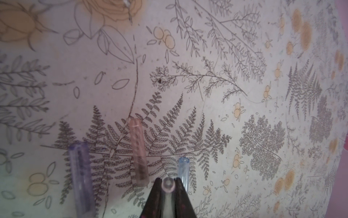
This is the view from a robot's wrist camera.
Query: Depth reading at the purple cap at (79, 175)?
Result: I'd estimate 0.077 metres.
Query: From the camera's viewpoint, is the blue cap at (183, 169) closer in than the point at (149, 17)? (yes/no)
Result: no
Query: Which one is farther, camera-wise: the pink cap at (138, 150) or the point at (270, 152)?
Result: I think the point at (270, 152).
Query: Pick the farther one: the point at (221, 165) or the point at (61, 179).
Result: My answer is the point at (221, 165).
